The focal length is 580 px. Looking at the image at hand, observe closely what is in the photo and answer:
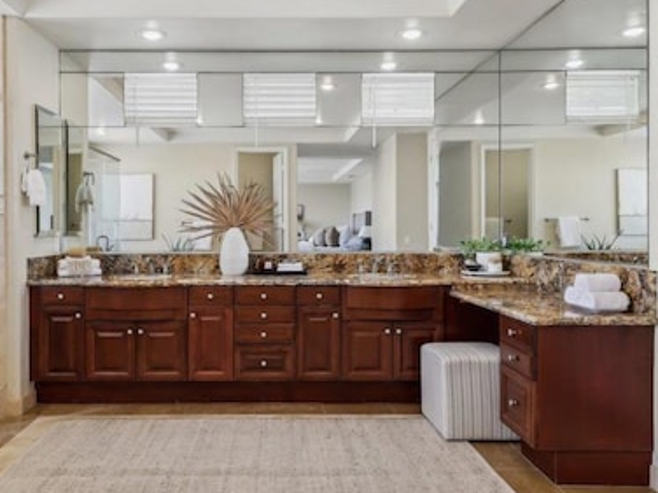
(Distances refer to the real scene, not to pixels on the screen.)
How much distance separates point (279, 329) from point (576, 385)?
1858 millimetres

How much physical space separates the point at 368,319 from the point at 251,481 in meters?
1.56

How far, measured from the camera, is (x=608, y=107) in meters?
3.32

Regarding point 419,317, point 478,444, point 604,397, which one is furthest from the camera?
point 419,317

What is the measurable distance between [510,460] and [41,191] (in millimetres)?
3300

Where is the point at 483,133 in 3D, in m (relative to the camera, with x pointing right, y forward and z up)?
(1.16, 4.53, 0.86)

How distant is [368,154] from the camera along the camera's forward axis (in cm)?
457

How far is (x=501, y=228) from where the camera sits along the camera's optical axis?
442 centimetres

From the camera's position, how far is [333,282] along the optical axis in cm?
395

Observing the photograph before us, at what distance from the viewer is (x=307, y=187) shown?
450cm

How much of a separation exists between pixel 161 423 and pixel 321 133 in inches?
96.3

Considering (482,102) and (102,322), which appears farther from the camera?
(482,102)

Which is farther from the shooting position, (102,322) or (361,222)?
(361,222)

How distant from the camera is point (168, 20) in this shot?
368 cm

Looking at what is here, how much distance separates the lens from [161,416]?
11.8 ft

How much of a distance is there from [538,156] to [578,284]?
4.48 feet

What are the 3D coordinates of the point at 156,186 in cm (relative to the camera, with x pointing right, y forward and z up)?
(-134, 435, 47)

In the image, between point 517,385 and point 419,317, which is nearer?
point 517,385

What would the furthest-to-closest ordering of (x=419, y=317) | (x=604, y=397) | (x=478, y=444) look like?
1. (x=419, y=317)
2. (x=478, y=444)
3. (x=604, y=397)

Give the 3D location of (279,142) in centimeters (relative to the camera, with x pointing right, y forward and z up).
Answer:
(-40, 449, 81)

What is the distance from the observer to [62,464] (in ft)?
9.11

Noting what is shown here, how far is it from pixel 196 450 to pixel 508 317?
1803 mm

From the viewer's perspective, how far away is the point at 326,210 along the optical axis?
451 centimetres
